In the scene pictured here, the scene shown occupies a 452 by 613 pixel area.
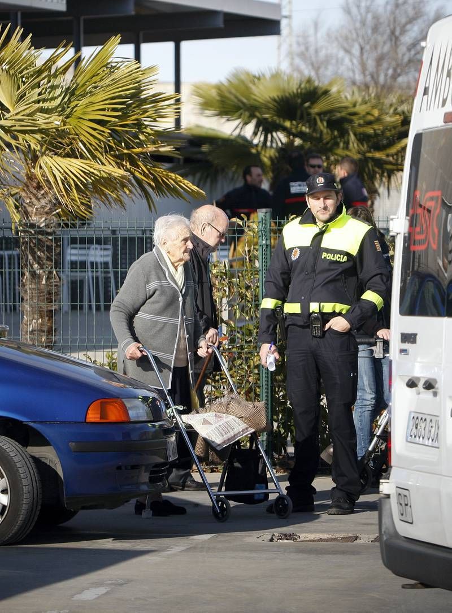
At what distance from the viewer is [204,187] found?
46750 mm

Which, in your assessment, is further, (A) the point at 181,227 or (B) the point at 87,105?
(B) the point at 87,105

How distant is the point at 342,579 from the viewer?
10922 millimetres

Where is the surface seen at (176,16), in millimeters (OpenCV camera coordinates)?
(-1066, -6252, 47750)

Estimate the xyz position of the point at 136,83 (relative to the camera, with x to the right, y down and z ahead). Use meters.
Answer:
(-0.85, -2.11, 20.98)

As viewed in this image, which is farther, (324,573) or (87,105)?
(87,105)

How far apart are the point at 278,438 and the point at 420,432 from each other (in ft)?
30.6

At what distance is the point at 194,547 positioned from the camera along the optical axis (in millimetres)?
12523

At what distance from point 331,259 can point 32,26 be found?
120ft

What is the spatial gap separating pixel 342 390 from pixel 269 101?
90.6 ft

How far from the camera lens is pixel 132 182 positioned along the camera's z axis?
21.0 m

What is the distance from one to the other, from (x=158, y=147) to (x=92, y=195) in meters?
0.87

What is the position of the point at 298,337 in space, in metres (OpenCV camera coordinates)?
(0.46, 0.20, 14.23)

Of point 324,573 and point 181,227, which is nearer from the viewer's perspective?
point 324,573

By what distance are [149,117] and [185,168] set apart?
80.3 feet

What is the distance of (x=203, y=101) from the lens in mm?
44000

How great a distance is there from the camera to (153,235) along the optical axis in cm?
1678

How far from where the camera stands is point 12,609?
9.75m

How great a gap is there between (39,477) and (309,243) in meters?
2.85

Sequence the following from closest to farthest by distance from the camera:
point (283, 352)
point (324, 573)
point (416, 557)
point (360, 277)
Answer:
point (416, 557) → point (324, 573) → point (360, 277) → point (283, 352)

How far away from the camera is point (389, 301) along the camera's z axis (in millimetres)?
14492

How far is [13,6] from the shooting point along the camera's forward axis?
37.3 metres

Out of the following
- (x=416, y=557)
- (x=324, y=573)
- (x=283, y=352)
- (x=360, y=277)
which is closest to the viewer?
(x=416, y=557)
